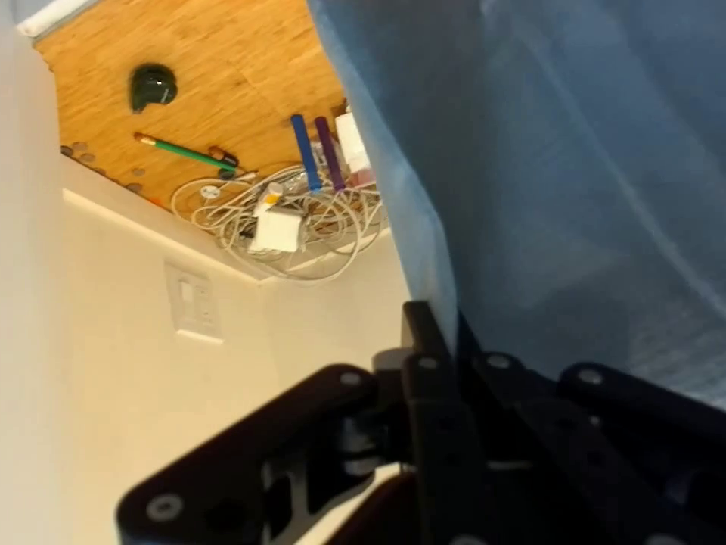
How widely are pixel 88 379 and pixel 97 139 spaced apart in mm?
310

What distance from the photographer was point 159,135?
2.418 feet

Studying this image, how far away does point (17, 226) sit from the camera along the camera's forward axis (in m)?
0.46

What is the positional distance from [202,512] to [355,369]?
0.155ft

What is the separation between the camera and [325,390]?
0.12 metres

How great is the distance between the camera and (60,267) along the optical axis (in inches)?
19.34

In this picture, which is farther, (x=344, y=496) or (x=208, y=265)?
(x=208, y=265)

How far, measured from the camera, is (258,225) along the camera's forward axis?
0.96 meters

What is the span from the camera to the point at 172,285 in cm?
86.3

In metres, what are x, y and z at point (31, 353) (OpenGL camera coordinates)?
(-0.262, -0.064, -0.425)

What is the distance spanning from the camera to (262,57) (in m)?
0.66

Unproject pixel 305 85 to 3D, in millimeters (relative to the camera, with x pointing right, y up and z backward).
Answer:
(-75, 244, -721)

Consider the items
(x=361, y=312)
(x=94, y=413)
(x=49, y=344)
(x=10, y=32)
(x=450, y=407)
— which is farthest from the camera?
(x=361, y=312)

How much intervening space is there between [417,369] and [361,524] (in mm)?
46

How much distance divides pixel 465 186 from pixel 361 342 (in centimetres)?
88.0

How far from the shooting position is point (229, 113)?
0.73 metres

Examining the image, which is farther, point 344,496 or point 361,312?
point 361,312

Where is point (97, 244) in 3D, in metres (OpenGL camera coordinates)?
(-0.362, 0.038, -0.738)

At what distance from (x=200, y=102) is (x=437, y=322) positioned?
63.9 centimetres

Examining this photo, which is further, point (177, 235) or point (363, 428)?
point (177, 235)

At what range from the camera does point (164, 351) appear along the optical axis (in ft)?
2.59

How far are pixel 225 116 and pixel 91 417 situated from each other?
1.361 ft

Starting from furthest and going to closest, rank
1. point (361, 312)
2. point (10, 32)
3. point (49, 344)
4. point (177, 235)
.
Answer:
point (361, 312), point (177, 235), point (10, 32), point (49, 344)
